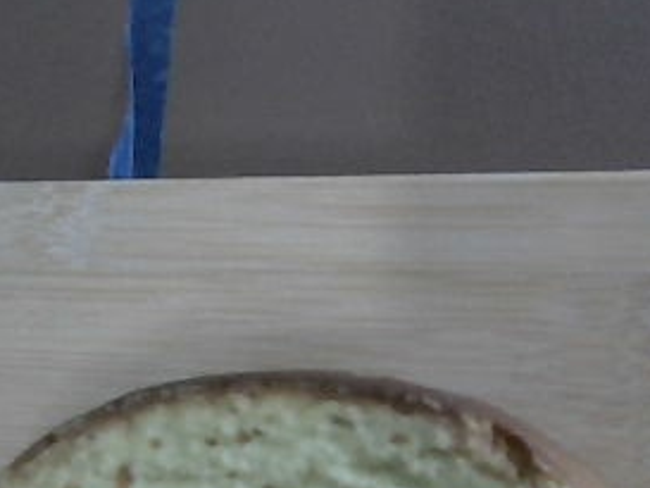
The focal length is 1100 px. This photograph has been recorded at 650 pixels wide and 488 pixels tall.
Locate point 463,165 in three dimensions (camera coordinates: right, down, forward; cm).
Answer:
(2.5, -1.4, 20.0)

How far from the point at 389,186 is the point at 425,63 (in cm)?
3.2

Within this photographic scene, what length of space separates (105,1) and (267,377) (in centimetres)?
10.0

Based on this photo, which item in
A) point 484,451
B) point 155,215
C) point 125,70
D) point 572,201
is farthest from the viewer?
point 125,70

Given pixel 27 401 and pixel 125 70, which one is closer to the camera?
pixel 27 401

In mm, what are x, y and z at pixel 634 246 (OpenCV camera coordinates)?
(49, 0, 171)

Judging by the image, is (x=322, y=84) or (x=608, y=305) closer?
(x=608, y=305)

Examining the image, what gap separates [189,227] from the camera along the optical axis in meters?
0.198

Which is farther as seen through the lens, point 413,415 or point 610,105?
point 610,105

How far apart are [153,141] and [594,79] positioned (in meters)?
0.085

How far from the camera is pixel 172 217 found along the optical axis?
0.199 metres

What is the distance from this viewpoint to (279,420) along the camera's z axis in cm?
16.4

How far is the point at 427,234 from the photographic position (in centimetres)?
18.2

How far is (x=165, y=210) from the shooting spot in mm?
200

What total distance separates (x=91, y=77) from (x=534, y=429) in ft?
0.395

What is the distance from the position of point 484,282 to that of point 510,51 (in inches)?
1.89

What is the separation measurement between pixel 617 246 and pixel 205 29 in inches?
3.76

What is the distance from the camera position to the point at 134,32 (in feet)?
0.750

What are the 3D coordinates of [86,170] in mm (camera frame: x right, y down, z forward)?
(-46, -14, 225)

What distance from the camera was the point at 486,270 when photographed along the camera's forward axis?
0.178 meters

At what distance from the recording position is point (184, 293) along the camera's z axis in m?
0.195

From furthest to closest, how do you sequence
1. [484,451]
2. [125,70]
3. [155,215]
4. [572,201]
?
[125,70]
[155,215]
[572,201]
[484,451]

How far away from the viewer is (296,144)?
21.2 centimetres
